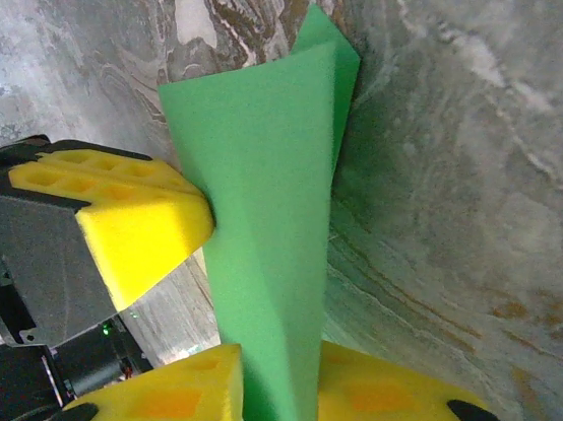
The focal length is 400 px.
Q: What distance separates the surface at (x=52, y=140) from the camera in mm?
A: Around 379mm.
Q: From where the camera sits, does the surface at (x=70, y=91) lie nearer than the surface at (x=265, y=162)?
A: No.
Q: What's the depth of the surface at (x=466, y=397) in this frame in mm?
A: Around 66mm.
Q: The surface at (x=160, y=232) vs the surface at (x=280, y=24), which is nearer the lens?
A: The surface at (x=280, y=24).
Q: So how far away from us is the surface at (x=520, y=405) in this picture in mm?
A: Around 66mm.
Q: How much distance lies between the surface at (x=160, y=232) and the surface at (x=466, y=397), point to point in mm?
A: Around 88mm.
